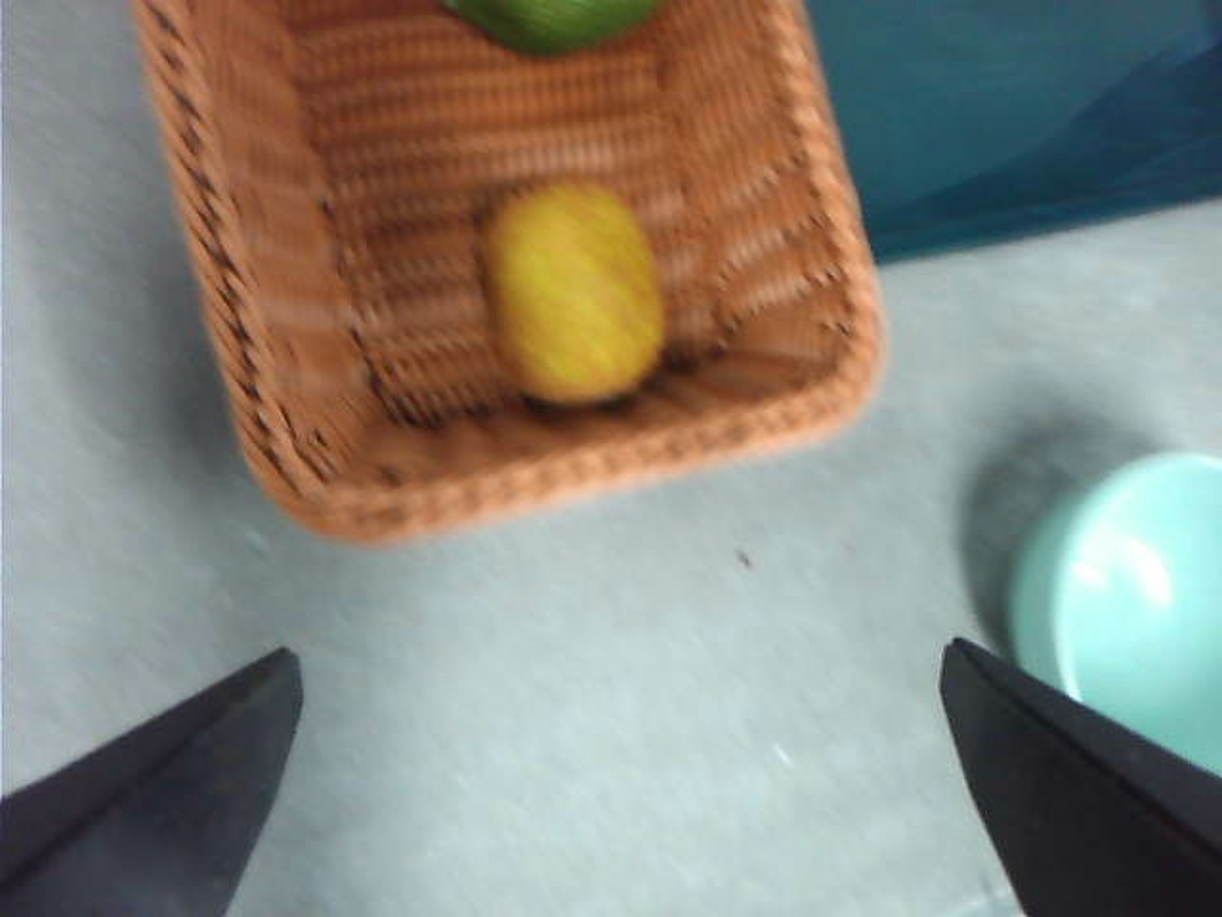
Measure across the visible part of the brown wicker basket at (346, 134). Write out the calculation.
Physical span ~ 19.5 cm
Edge pixels: (202, 284), (838, 136)
Apparent span = sqrt((838 - 202)**2 + (284 - 136)**2) = 653 px
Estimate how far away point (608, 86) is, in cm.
31.9
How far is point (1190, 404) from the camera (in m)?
0.381
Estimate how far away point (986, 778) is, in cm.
10.9
